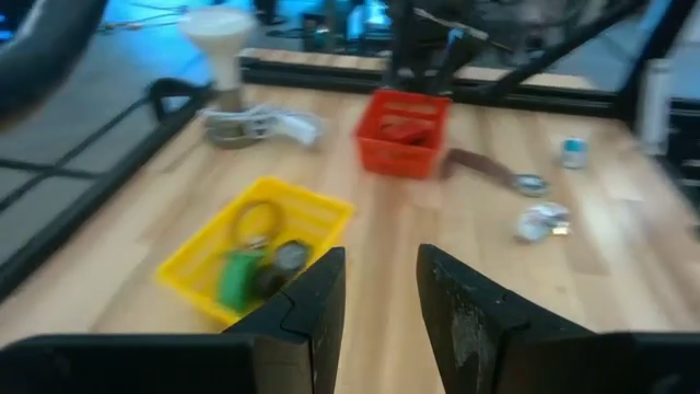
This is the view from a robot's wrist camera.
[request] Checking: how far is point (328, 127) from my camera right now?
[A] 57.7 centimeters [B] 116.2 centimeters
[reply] A
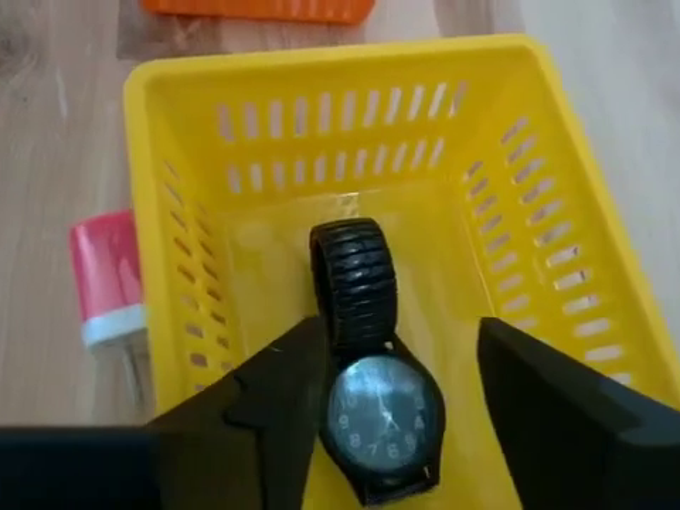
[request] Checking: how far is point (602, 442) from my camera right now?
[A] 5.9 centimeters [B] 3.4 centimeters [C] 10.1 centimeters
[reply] A
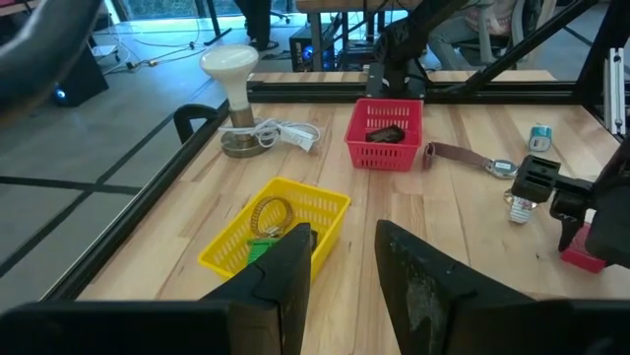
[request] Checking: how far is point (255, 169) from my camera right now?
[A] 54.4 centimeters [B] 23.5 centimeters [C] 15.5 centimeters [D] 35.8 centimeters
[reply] A
